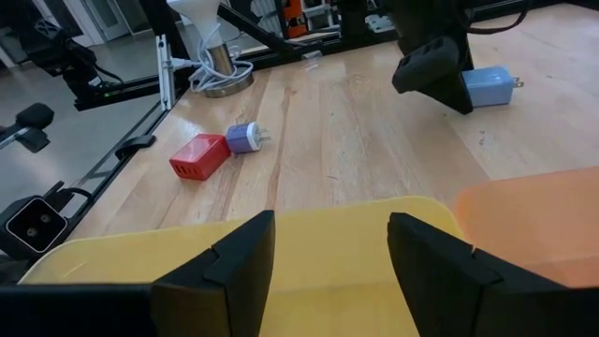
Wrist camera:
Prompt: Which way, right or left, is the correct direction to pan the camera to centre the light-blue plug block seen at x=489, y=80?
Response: right

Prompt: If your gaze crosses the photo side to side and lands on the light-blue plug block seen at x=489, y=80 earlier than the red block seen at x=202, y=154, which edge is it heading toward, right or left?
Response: left

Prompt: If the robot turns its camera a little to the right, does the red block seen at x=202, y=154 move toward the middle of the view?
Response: no

